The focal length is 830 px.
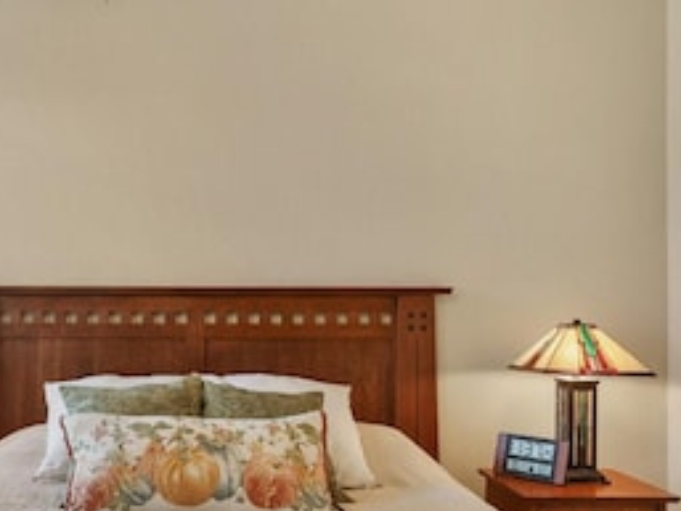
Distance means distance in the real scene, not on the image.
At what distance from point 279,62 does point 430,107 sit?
0.64 metres

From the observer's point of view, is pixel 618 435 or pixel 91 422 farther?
pixel 618 435

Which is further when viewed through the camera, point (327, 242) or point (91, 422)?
point (327, 242)

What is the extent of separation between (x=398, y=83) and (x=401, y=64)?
76 mm

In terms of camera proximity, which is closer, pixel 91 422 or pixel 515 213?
pixel 91 422

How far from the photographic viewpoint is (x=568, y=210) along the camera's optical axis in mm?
3596

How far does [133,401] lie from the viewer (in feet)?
8.47

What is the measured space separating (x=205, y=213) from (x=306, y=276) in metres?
0.48

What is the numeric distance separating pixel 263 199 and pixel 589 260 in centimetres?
135

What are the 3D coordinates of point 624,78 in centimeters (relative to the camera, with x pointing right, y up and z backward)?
(111, 71, -367)

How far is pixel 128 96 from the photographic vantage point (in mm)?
3304

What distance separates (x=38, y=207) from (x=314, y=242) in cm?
113

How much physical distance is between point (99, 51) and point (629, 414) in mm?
2620

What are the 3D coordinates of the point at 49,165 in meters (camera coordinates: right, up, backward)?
(-1.19, 0.37, -3.24)

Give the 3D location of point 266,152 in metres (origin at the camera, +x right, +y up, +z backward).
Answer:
(-0.32, 0.41, -3.38)

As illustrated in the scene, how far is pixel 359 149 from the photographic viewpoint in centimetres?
345

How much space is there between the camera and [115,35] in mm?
3313

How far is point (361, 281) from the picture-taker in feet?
11.2

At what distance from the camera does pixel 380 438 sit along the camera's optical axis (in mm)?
2978

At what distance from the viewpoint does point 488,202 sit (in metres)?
3.54

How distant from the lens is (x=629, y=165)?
3651 mm
